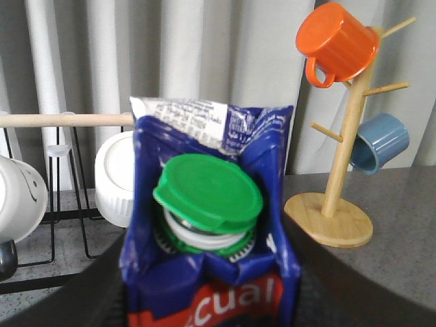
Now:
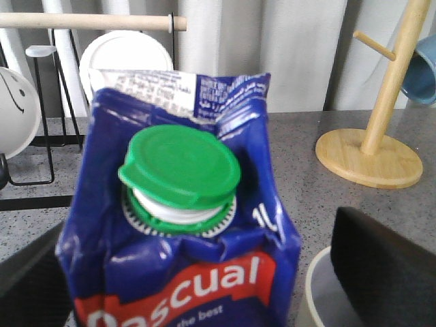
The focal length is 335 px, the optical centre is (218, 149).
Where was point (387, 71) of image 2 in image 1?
[337, 149]
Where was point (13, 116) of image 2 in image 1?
[29, 205]
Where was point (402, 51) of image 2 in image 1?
[347, 135]
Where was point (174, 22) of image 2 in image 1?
hidden
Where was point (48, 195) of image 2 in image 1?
[47, 274]
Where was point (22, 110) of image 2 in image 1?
[35, 200]
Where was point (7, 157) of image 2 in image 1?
[16, 241]
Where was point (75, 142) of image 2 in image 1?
[65, 217]
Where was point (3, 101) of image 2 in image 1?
[24, 196]
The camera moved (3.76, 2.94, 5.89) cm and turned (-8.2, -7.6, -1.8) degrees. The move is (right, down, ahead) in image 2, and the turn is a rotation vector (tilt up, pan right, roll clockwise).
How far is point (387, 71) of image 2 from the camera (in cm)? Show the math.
Match in image 1: (337, 149)
Lens distortion: small
Corrected for the turn = (337, 149) rotated by (8.2, 7.6, 1.8) degrees = (392, 104)
Parallax in y = 104 - 71 = 33 px
Pixels from centre = 104 - 149 = -45 px
Depth = (focal length * move down - pixels from centre * move ahead) / parallax = (335 * 2.94 - (-45) * 5.89) / 33 = (984.9 - (-265.05)) / 33 = 1249.95 / 33 = 37.9 cm
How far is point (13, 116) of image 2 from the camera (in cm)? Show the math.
Match in image 1: (29, 205)
Lens distortion: small
Corrected for the turn = (29, 205) rotated by (8.2, 7.6, 1.8) degrees = (85, 150)
Parallax in x = 85 - 13 = 72 px
Pixels from centre = 85 - 218 = -133 px
Depth = (focal length * move right - pixels from centre * move ahead) / parallax = (335 * 3.76 - (-133) * 5.89) / 72 = (1259.6 - (-783.37)) / 72 = 2042.97 / 72 = 28.4 cm
